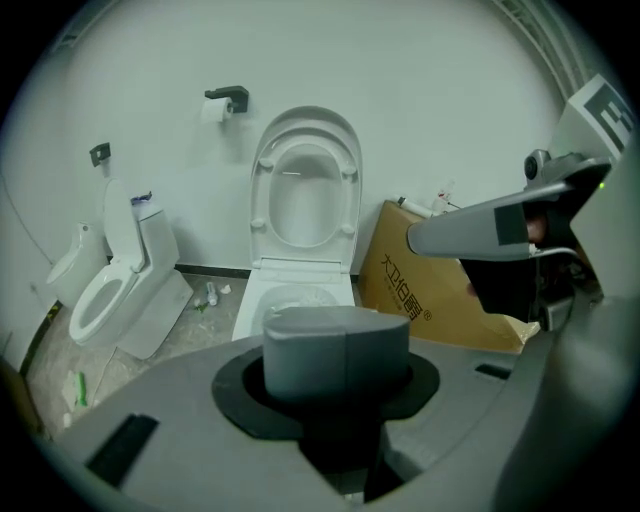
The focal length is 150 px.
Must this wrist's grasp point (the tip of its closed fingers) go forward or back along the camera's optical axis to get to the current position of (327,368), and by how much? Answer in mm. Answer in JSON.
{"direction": "back", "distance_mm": 55}

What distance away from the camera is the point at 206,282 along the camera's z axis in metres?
0.97

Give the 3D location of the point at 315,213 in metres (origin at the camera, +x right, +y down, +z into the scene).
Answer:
(-0.024, -0.151, 0.537)

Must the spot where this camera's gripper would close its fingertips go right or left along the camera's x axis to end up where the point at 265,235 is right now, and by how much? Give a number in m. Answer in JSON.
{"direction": "left", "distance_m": 0.204}

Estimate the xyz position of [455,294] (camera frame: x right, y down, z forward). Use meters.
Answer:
(0.366, 0.109, 0.328)

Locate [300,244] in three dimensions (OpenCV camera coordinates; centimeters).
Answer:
(-8.2, -3.9, 56.9)

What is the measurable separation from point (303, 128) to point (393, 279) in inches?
26.26

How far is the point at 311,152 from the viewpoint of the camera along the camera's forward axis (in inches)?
17.59

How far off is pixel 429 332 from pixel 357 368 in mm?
519

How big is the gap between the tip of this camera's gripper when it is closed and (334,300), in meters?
0.41

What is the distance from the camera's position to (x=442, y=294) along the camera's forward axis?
1.221ft

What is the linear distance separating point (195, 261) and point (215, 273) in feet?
0.59

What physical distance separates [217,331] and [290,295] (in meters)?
0.58

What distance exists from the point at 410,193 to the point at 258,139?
83.3 centimetres

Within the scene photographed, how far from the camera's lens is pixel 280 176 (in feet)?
1.54

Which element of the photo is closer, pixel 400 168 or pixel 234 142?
pixel 234 142

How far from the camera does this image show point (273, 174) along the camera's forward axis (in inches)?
16.37

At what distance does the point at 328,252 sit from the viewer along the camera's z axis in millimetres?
559

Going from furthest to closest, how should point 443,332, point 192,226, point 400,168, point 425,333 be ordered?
point 192,226
point 400,168
point 425,333
point 443,332

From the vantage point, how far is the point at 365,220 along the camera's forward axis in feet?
2.76

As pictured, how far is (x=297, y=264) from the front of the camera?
1.848 feet

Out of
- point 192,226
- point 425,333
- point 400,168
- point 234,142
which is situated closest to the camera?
point 425,333

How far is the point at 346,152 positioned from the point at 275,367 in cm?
50.5

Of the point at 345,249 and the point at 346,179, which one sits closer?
the point at 346,179

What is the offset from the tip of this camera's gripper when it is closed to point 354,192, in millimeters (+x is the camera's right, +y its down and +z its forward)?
(96, -254, 349)

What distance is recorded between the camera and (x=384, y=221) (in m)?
0.75

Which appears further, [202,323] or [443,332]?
[202,323]
